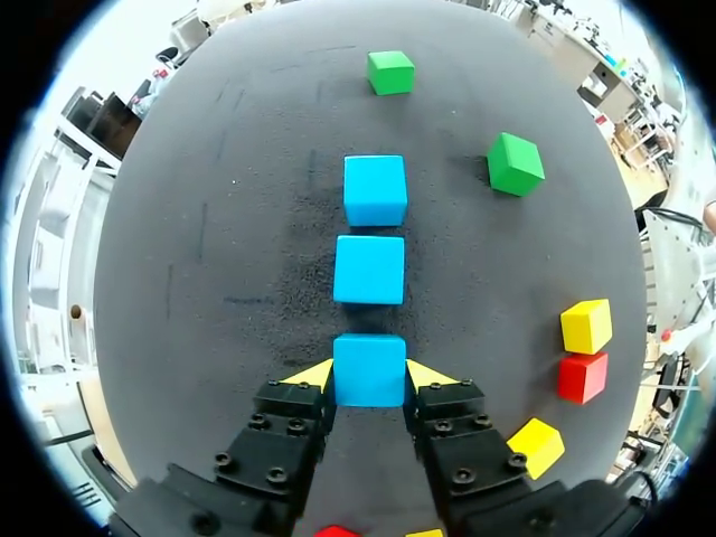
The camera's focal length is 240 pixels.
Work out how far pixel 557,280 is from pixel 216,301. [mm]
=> 238 mm.
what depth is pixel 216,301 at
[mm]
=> 130 mm.
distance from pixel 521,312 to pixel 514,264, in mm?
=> 32 mm.
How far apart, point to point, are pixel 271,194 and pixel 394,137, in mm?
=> 94 mm.
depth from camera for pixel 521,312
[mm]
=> 129 mm.
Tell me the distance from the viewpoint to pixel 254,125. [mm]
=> 151 mm.
